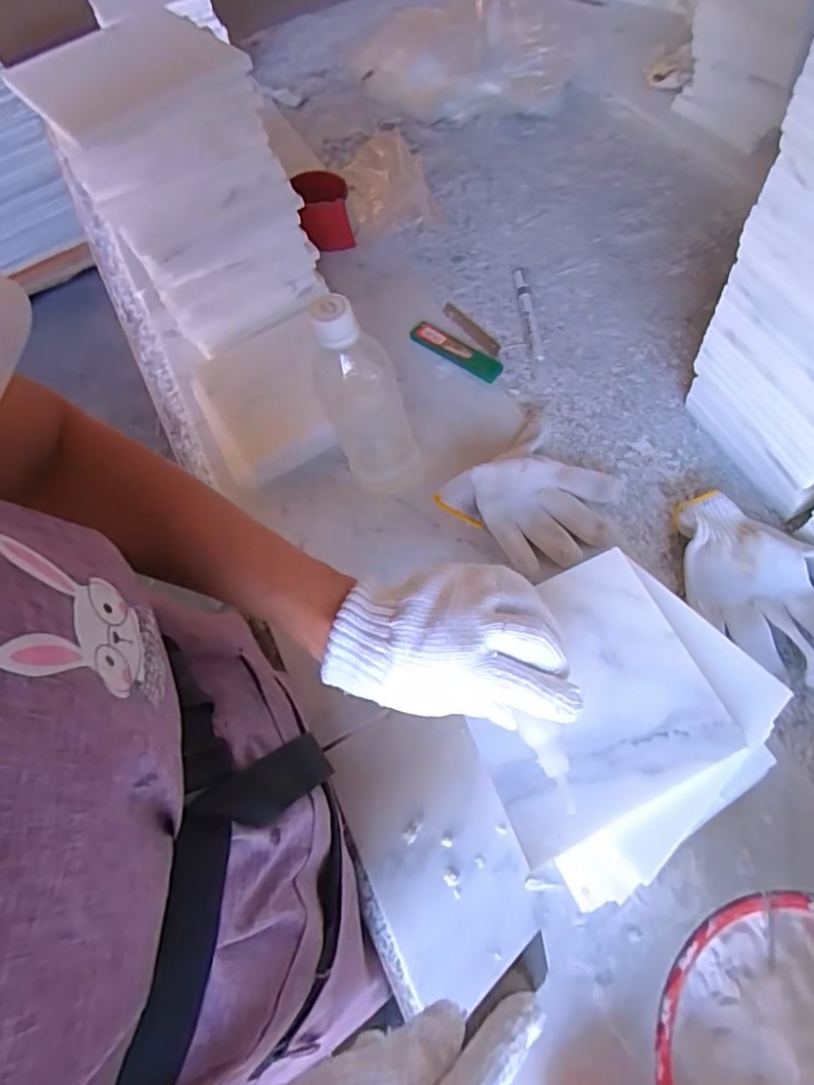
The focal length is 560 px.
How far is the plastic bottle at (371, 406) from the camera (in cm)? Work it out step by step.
Opposite edges: (329, 292), (394, 495)
Real span across the line of sight ≈ 17.9 cm
Span in pixels = √((394 − 329)² + (495 − 292)²) = 213 px
Depth = focal length × real span ÷ span in pixels = 560 × 17.9 ÷ 213 = 47.1 cm
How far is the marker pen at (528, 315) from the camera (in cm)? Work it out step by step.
Opposite edges: (518, 267), (537, 362)
Real span across the line of sight ≈ 11.4 cm
Span in pixels = √((537 − 518)² + (362 − 267)²) = 97 px
Depth = focal length × real span ÷ span in pixels = 560 × 11.4 ÷ 97 = 65.8 cm
